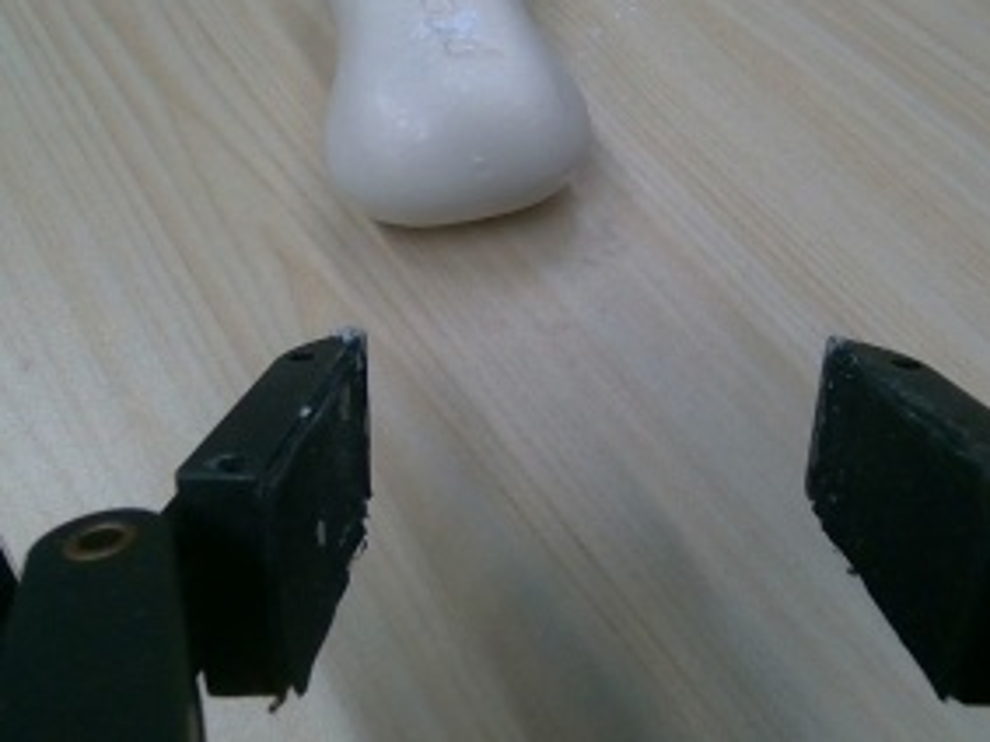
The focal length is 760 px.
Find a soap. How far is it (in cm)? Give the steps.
Location: (460, 117)
Edges: (336, 72), (547, 44)
Size in pixels = √((547 − 336)² + (72 − 44)²) = 213 px
True size ≈ 4.1 cm
Depth = focal length × true size ÷ size in pixels = 760 × 4.1 ÷ 213 = 14.6 cm
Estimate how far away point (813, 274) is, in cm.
15.6
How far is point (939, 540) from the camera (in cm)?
7.3
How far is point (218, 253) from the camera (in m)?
0.156
